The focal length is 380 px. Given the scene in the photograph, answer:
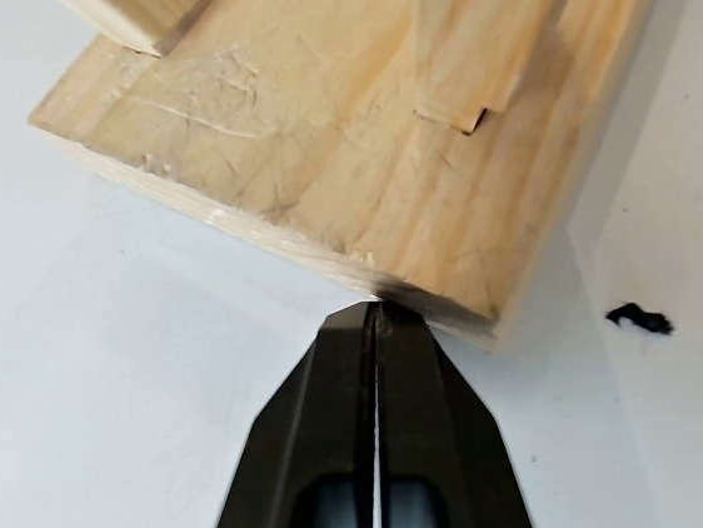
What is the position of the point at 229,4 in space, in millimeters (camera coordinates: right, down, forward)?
(-39, -83, 129)

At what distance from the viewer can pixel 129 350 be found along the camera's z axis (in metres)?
0.120

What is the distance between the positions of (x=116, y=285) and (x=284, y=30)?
0.316 ft

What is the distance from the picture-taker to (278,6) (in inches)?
4.80

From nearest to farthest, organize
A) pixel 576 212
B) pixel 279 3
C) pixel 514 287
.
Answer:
pixel 514 287 < pixel 576 212 < pixel 279 3

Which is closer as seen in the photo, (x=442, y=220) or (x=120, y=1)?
(x=442, y=220)

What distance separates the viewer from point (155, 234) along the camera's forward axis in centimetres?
13.4

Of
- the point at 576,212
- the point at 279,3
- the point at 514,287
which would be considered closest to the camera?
the point at 514,287

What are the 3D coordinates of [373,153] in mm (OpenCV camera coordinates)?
(5, -25, 88)

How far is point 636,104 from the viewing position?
4.20 inches

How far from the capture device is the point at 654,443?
0.077m

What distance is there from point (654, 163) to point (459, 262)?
6.8 centimetres

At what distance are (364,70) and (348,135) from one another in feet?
0.071

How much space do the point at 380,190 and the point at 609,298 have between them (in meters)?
0.061

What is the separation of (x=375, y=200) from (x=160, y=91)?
0.083 metres

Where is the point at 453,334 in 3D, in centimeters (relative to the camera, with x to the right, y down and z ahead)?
(2.4, 1.7, 8.6)

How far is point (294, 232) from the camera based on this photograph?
0.090 metres

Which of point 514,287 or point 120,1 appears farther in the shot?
point 120,1

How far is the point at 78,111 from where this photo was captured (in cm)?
13.0

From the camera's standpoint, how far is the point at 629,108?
4.20 inches

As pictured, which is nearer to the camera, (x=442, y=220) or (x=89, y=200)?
(x=442, y=220)

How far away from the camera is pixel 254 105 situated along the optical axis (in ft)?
0.350
